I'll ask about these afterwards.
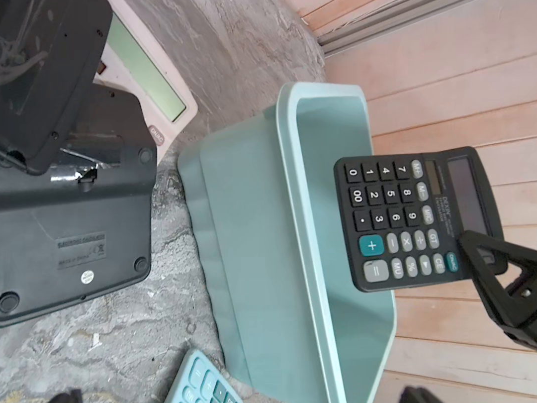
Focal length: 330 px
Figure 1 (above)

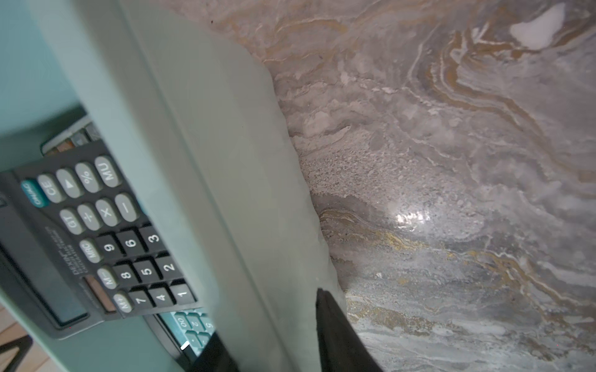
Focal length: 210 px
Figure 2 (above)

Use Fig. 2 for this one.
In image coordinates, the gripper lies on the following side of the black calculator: right.
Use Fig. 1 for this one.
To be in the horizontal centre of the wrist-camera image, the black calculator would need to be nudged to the left.
